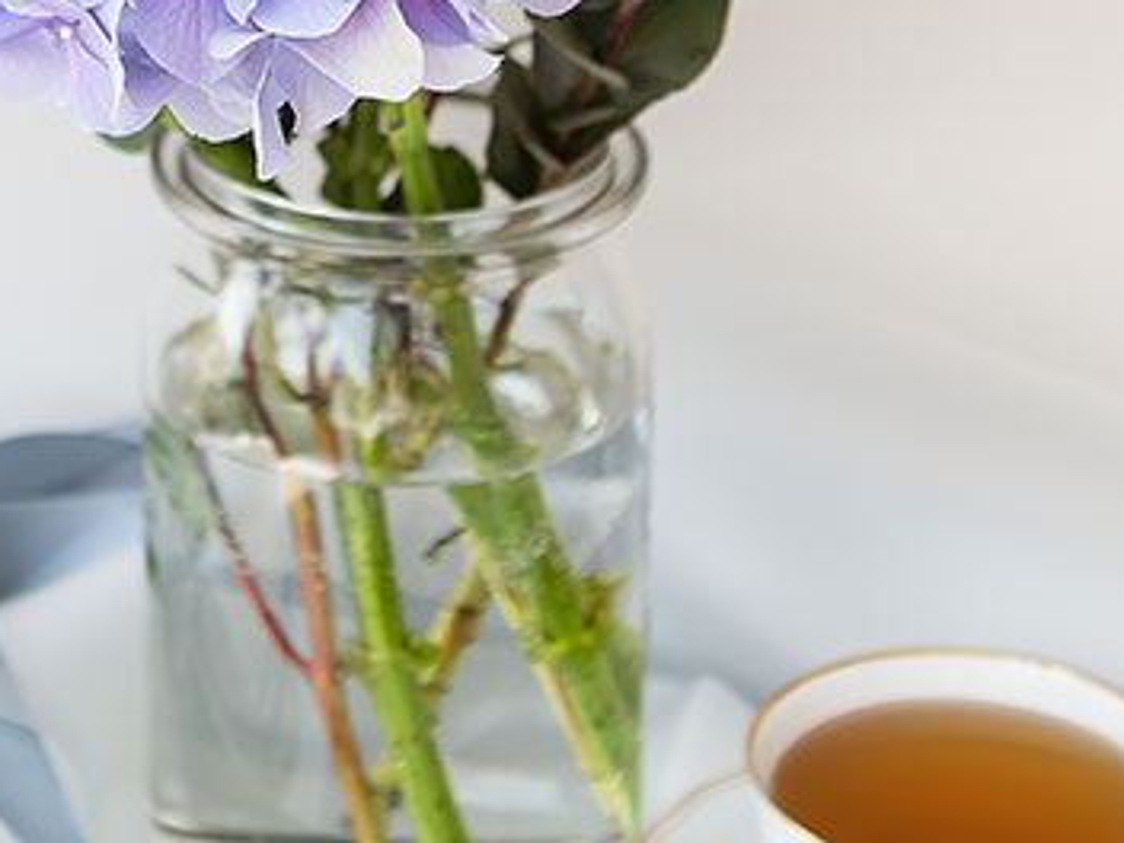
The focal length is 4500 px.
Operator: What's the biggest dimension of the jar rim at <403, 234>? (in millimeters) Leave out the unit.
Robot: 94
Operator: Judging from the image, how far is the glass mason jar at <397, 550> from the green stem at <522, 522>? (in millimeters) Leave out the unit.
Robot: 29
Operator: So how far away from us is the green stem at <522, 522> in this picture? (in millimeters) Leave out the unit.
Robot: 918
